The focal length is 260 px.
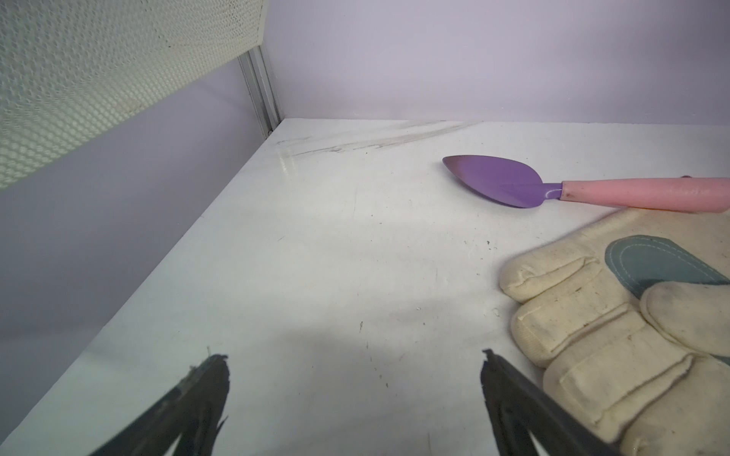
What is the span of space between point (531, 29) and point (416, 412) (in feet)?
1.329

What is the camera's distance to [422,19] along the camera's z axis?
0.330 m

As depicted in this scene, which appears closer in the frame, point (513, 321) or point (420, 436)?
point (420, 436)

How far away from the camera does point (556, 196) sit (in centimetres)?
24.4

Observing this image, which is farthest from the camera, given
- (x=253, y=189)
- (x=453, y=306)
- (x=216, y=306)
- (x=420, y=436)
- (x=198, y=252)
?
(x=253, y=189)

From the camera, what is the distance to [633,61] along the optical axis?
309mm

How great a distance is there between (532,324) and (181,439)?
0.581 ft

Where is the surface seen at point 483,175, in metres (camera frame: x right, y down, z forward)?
(0.128, -0.047, 0.263)

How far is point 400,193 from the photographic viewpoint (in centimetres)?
27.6

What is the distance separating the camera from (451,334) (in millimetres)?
173

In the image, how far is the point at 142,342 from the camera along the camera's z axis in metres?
0.192

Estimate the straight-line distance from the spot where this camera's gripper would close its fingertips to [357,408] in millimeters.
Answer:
75

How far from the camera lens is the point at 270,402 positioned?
0.518 feet

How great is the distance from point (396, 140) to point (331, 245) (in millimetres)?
189

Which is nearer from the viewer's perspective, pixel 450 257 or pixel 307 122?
pixel 450 257

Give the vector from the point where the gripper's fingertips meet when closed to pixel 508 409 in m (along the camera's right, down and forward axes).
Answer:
(0.048, 0.006, -0.012)

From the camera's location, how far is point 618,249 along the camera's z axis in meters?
0.192

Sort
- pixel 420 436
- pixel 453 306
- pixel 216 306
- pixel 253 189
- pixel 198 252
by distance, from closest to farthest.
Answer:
pixel 420 436, pixel 453 306, pixel 216 306, pixel 198 252, pixel 253 189

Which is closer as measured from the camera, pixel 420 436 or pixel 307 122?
pixel 420 436

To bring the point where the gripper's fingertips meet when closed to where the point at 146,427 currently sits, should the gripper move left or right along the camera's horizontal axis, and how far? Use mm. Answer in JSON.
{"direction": "left", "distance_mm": 51}

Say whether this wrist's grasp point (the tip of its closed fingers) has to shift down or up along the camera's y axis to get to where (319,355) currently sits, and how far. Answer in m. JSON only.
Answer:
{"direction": "down", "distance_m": 0.032}

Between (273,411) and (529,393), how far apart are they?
0.466ft

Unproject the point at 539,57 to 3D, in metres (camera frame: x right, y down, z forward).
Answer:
(0.231, -0.201, 0.327)

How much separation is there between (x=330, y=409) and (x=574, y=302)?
0.551 ft

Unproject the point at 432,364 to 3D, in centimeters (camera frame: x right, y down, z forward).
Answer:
(4.6, 8.3, 16.2)

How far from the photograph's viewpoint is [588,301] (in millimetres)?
167

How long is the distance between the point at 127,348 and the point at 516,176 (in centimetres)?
36.8
